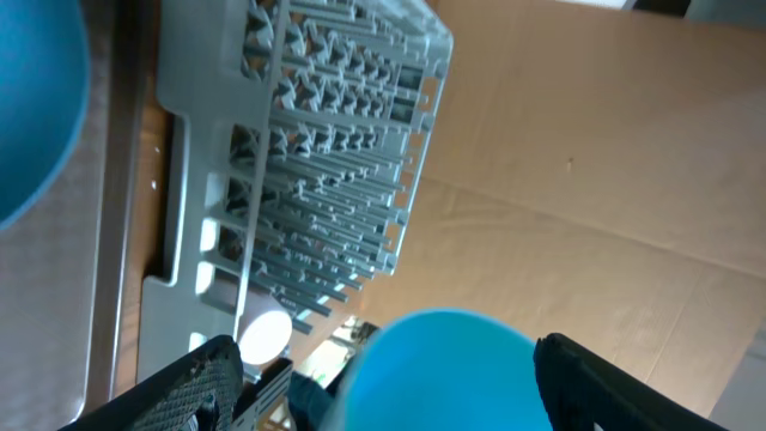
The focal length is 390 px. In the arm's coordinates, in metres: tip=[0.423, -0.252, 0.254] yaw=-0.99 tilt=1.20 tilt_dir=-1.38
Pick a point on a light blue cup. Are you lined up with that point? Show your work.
Light blue cup: at (43, 42)
Spot straight below the gripper: left of the picture
Offset right in the picture: about 0.078 m
Offset up in the picture: about 0.006 m
Picture right, in the arm's axes = (cos(yaw), sin(yaw)) = (cos(-0.99), sin(-0.99)) = (0.549, -0.836)
Picture up, in the arm's axes = (-sin(yaw), cos(yaw)) = (0.836, 0.549)
Move = offset right * picture right + offset up * picture up = 0.078 * (0.549, -0.836) + 0.006 * (0.836, 0.549) = (0.048, -0.062) m
Target = tip + move = (0.423, -0.252) + (0.048, -0.062) = (0.471, -0.314) m
Distance to move = sqrt(0.048^2 + (-0.062)^2) = 0.078 m
Lined up (within 0.02 m)? 0.078 >= 0.02, so no
